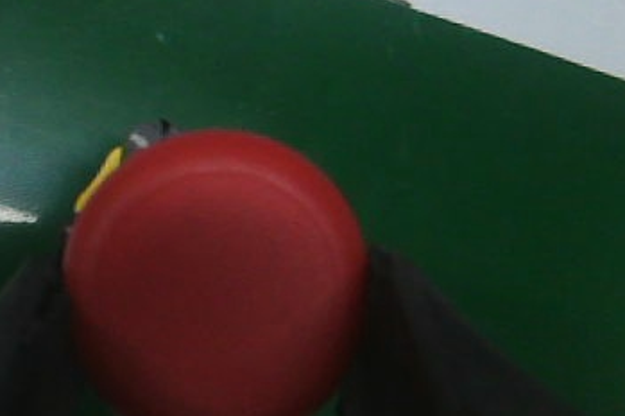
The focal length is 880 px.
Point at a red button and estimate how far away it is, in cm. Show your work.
Location: (215, 255)
Endpoints: (68, 289), (362, 289)
Size in the image = 362 - 68 = 294 px
True size: about 3.9 cm
Distance from the camera = focal length * true size / size in the image = 880 * 3.9 / 294 = 11.7 cm
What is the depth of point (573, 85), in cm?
24.2
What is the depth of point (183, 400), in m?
0.113
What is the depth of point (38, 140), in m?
0.206
